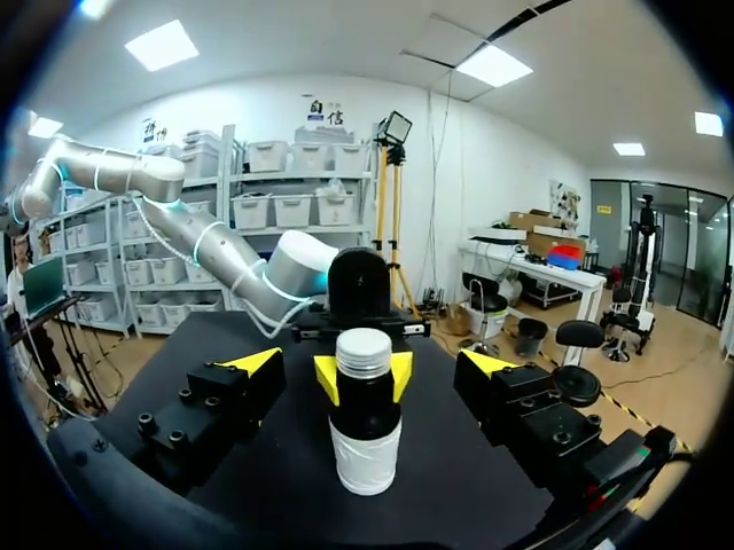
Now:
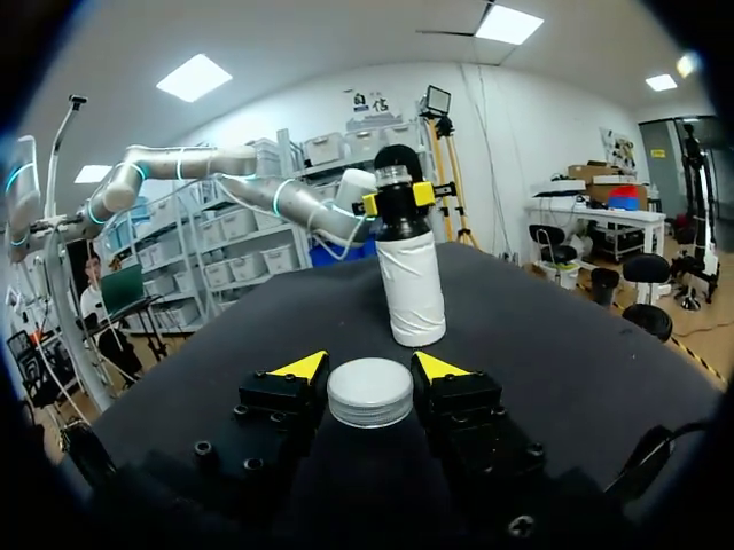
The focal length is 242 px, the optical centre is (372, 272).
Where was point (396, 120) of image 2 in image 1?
[347, 138]
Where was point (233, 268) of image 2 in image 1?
[153, 269]
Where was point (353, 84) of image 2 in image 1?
[315, 89]
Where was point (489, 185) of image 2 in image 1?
[426, 219]
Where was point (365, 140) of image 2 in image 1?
[311, 154]
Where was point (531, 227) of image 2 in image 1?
[465, 274]
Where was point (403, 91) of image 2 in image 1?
[363, 107]
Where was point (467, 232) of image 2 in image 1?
[396, 266]
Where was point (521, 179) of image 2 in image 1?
[460, 218]
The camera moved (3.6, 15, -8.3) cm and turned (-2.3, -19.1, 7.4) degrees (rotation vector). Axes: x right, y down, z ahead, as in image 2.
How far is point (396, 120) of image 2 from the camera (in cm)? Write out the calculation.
Match in image 1: (347, 138)
Lens distortion: too large to triangulate
Depth ≈ 211.2 cm
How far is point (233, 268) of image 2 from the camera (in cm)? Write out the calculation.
Match in image 1: (153, 269)
Lens distortion: too large to triangulate
Depth ≈ 192.4 cm
